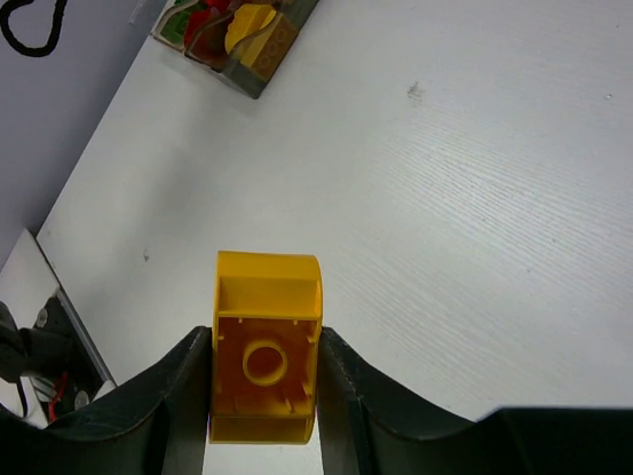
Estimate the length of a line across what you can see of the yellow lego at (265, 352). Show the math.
Real size ≈ 5.7 cm
Edge pixels: (261, 442), (271, 254)
Size in pixels = √((271 - 261)² + (442 - 254)²) = 188 px
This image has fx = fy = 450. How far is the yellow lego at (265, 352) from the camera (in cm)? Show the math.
Distance = focal length × real size / size in pixels = 450 × 5.7 / 188 = 13.6 cm
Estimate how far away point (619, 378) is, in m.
0.26
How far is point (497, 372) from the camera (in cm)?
30.2
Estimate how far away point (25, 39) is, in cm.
63.0
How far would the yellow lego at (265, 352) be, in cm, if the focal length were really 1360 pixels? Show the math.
Distance = focal length × real size / size in pixels = 1360 × 5.7 / 188 = 41.2 cm
